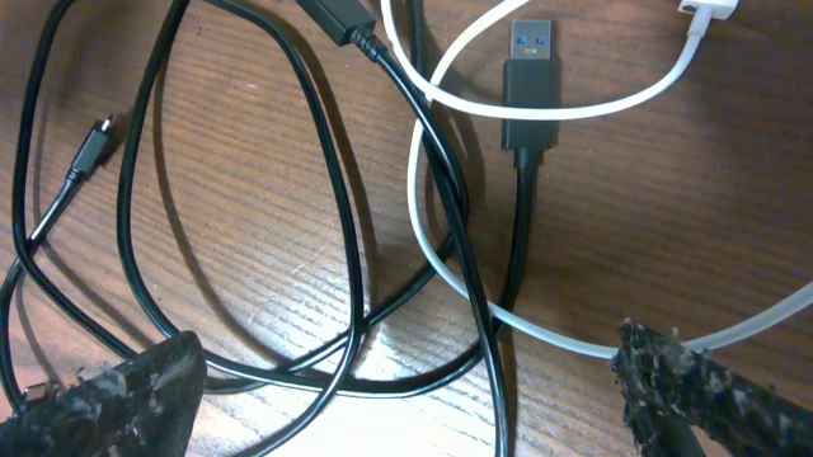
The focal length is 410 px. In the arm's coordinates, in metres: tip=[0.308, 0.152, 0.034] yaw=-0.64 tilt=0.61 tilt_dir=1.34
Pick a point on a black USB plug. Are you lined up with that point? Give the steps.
Black USB plug: at (531, 64)
Where the gripper would land if lowered vertically: (438, 348)
Error right in the image ≈ 0.032 m
Error up in the image ≈ 0.088 m
Image right, in the arm's axes = (cos(yaw), sin(yaw)) = (cos(-0.64), sin(-0.64)) = (0.802, -0.597)
Image up, in the arm's axes = (-sin(yaw), cos(yaw)) = (0.597, 0.802)
Move = error right * image right + error up * image up = 0.032 * (0.802, -0.597) + 0.088 * (0.597, 0.802) = (0.078, 0.051) m
New position = tip + move = (0.308, 0.152) + (0.078, 0.051) = (0.386, 0.203) m
Distance to move = sqrt(0.078^2 + 0.051^2) = 0.093 m
Lined up (within 0.02 m)? 0.093 >= 0.02, so no
